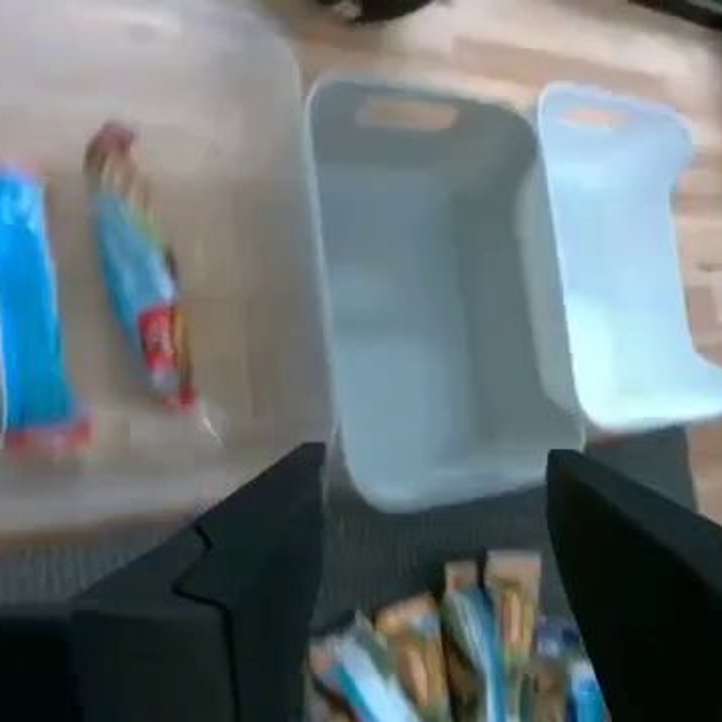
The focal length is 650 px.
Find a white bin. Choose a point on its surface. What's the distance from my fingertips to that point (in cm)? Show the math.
Where the fingertips would meet: pixel (452, 479), depth ≈ 11.0 cm
White bin: pixel (626, 301), depth ≈ 45.8 cm
Forward = object depth − fingertip depth = 45.8 − 11.0 = 34.8 cm
Right of the fingertips ≈ 15.5 cm
Down from the fingertips ≈ -6.5 cm
Straight-line distance = √(forward² + right² + down²) = √(34.8² + 15.5² + (-6.5)²) = 38.6 cm
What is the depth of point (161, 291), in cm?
28.1
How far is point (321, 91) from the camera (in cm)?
29.4
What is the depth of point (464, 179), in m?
0.40
